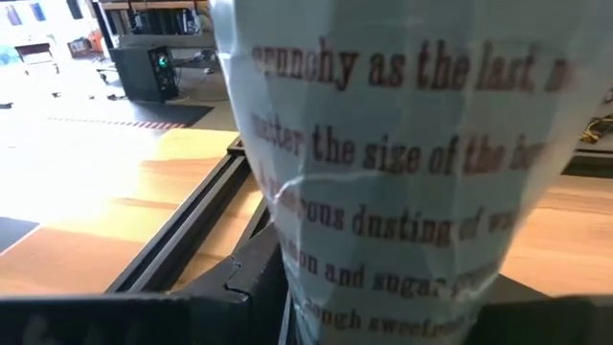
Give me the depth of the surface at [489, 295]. Somewhere near 5.5 centimeters.
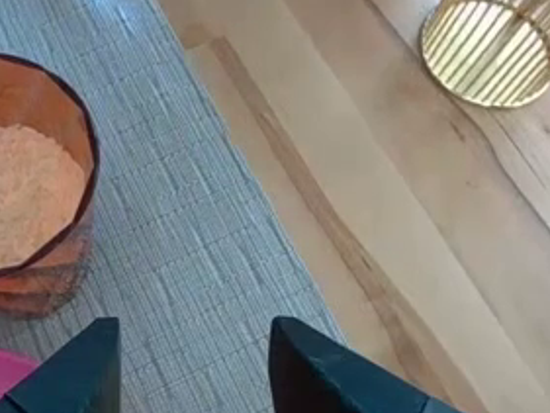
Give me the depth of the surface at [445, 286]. Somewhere near 34.7 centimeters.
